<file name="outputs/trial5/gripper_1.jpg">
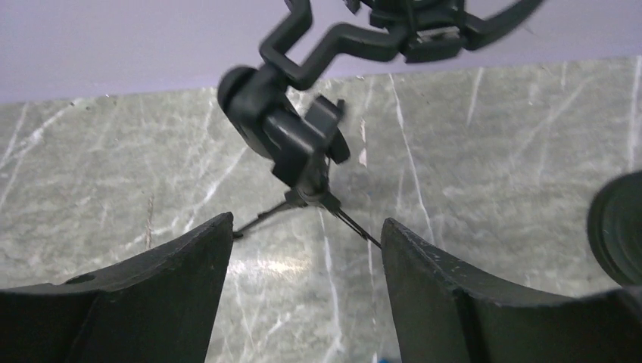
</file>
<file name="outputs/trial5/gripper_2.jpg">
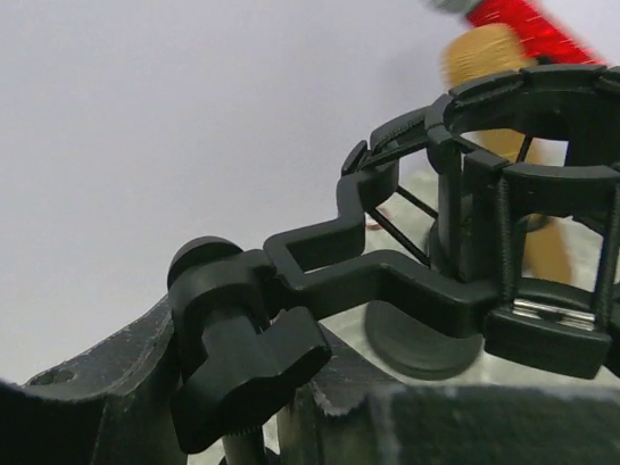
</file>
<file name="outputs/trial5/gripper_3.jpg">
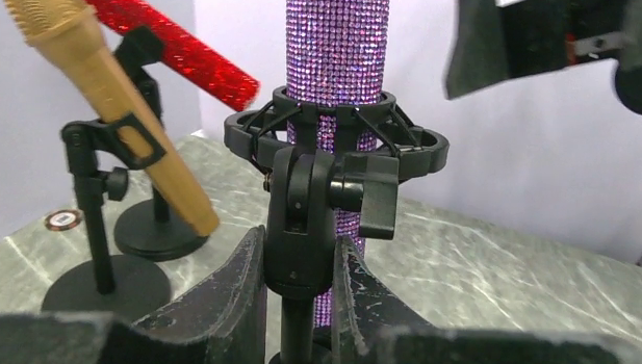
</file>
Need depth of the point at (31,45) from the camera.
299 millimetres
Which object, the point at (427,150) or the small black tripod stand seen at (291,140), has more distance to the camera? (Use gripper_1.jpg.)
The point at (427,150)
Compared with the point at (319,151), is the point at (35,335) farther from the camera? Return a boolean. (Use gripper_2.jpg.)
False
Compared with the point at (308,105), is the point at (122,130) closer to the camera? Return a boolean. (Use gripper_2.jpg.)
True
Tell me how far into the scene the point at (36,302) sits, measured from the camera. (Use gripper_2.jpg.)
409 millimetres
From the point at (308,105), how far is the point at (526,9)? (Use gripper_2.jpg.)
201 millimetres
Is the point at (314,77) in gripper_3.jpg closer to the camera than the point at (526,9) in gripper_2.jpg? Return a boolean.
True
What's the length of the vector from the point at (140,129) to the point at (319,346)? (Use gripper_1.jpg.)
293 millimetres
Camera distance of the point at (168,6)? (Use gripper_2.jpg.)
347 millimetres
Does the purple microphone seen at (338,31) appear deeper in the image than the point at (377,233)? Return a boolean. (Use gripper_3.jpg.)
True
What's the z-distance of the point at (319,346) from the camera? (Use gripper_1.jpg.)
296 millimetres
